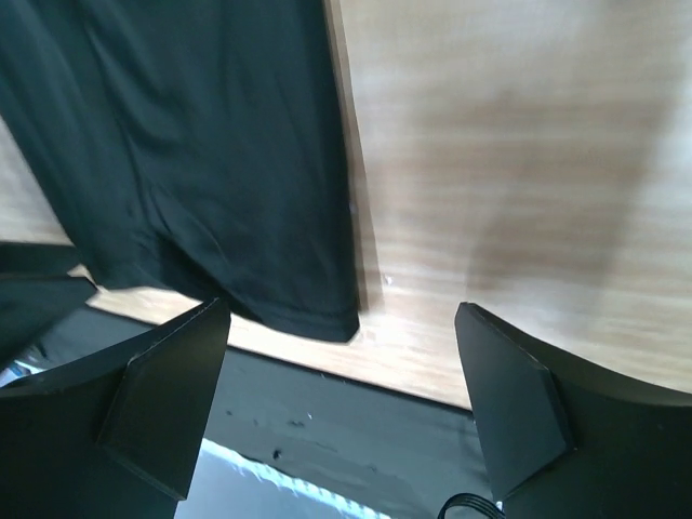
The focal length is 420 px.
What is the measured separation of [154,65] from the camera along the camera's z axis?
0.160 meters

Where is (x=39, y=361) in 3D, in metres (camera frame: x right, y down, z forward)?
(-0.301, 0.100, 0.409)

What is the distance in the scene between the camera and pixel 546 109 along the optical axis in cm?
11.3

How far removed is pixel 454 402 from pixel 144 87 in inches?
7.33

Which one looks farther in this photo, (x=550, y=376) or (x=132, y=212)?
(x=132, y=212)

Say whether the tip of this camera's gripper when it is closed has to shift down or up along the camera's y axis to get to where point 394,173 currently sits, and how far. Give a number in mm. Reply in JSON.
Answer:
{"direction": "up", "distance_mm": 47}

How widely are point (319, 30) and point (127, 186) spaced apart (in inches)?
5.21

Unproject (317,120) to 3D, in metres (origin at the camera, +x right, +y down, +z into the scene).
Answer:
(-0.010, -0.047, 0.142)

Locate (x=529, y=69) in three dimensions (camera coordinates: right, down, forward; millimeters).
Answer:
(47, -49, 110)

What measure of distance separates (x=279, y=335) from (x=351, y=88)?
0.135m

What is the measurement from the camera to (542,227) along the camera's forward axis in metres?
0.130

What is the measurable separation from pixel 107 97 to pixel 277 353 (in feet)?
0.484

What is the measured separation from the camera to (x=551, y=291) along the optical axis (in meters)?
0.139

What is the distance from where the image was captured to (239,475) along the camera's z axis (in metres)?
0.342

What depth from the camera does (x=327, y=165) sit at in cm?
14.9

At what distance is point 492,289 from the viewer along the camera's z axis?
149 mm

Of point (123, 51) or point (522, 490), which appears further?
point (123, 51)

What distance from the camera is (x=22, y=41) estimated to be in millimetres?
192

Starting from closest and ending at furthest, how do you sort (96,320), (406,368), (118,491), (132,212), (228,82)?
(118,491), (228,82), (406,368), (132,212), (96,320)

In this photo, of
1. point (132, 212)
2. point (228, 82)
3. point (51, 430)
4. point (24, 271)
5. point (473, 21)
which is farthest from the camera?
point (24, 271)

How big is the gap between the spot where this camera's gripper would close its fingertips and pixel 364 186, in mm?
45

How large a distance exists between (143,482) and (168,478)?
0.51 inches

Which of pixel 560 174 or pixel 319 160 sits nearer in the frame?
pixel 560 174

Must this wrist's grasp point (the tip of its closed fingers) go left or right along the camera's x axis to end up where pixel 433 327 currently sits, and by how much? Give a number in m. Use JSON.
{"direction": "right", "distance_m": 0.037}

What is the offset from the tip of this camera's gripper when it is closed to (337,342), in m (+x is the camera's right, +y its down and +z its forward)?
(-0.001, 0.018, 0.032)

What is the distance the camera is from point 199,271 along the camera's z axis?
0.660 ft

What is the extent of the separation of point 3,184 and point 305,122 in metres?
0.253
